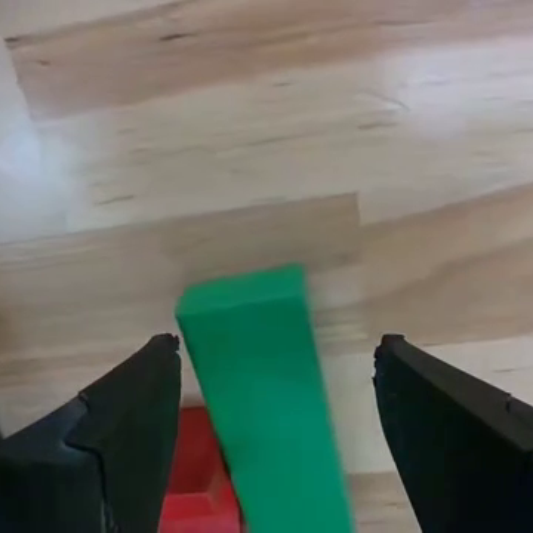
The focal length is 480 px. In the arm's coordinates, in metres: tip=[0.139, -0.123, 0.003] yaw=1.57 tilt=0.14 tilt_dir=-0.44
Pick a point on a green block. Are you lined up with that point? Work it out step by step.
Green block: at (259, 393)
Where the gripper would land: (279, 351)
Offset right in the image ≈ -0.005 m
Offset up in the image ≈ -0.012 m
Image right, in the arm's axes = (cos(yaw), sin(yaw)) = (cos(1.57), sin(1.57)) = (0.001, 1.000)
Image up, in the arm's axes = (-sin(yaw), cos(yaw)) = (-1.000, 0.001)
Move = offset right × image right + offset up × image up = -0.005 × (0.001, 1.000) + (-0.012) × (-1.000, 0.001) = (0.012, -0.005) m
New position = tip + move = (0.139, -0.123) + (0.012, -0.005) = (0.151, -0.128) m
Distance to move = √(0.012² + (-0.005)²) = 0.013 m
Lined up (within 0.02 m)? 0.013 < 0.02, so yes
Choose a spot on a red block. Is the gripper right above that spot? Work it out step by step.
Red block: at (197, 473)
Where the gripper would land: (279, 351)
Offset right in the image ≈ -0.019 m
Offset up in the image ≈ -0.031 m
Image right, in the arm's axes = (cos(yaw), sin(yaw)) = (cos(1.57), sin(1.57)) = (0.001, 1.000)
Image up, in the arm's axes = (-sin(yaw), cos(yaw)) = (-1.000, 0.001)
Move = offset right × image right + offset up × image up = -0.019 × (0.001, 1.000) + (-0.031) × (-1.000, 0.001) = (0.031, -0.019) m
New position = tip + move = (0.139, -0.123) + (0.031, -0.019) = (0.170, -0.142) m
Distance to move = √(0.031² + (-0.019)²) = 0.036 m
Lined up (within 0.02 m)? 0.036 ≥ 0.02, so no
